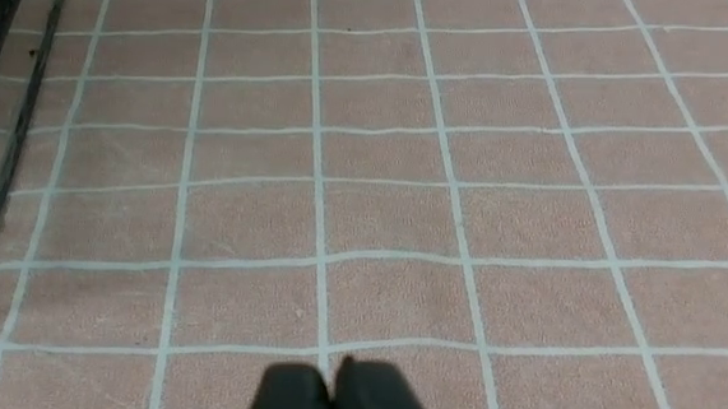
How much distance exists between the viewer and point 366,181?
43.9cm

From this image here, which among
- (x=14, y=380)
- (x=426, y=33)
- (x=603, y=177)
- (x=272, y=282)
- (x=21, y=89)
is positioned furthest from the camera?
(x=426, y=33)

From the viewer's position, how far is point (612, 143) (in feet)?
1.51

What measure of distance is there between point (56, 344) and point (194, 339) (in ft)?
0.14

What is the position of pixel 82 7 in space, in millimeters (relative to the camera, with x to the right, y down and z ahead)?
(-135, -95, 544)

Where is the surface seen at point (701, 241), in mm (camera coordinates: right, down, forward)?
(118, 13, 415)

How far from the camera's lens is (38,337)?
371 mm

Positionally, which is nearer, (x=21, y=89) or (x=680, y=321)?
(x=680, y=321)

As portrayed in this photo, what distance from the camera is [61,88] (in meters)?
0.49

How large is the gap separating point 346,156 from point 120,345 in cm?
12.7

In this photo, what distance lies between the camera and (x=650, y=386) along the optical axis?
359 mm

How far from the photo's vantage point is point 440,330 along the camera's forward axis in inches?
14.83

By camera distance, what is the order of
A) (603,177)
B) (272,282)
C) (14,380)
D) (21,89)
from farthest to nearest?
(21,89) > (603,177) > (272,282) > (14,380)

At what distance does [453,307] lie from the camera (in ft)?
1.26

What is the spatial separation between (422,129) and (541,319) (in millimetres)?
115

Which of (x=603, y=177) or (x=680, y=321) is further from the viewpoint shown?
(x=603, y=177)

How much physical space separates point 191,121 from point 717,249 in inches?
8.18

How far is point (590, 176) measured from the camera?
44.3 cm

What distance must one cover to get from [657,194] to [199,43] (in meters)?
0.21

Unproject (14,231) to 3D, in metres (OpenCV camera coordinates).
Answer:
(-0.127, 0.010, 0.414)

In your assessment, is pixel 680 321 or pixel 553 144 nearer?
pixel 680 321

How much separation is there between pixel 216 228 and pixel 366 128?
84 mm

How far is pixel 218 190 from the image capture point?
1.422 feet
